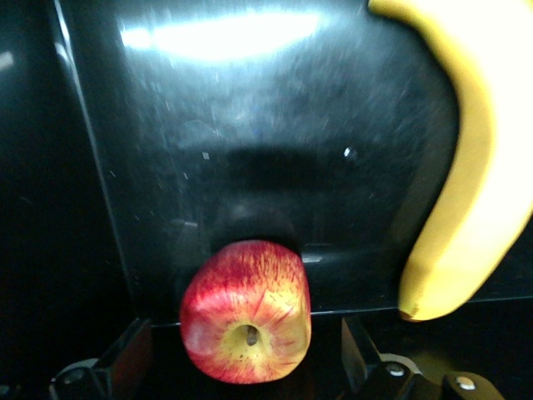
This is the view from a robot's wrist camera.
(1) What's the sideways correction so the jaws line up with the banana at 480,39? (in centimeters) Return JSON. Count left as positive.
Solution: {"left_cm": -10.4}
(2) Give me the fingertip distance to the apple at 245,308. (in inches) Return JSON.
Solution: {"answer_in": 0.7}
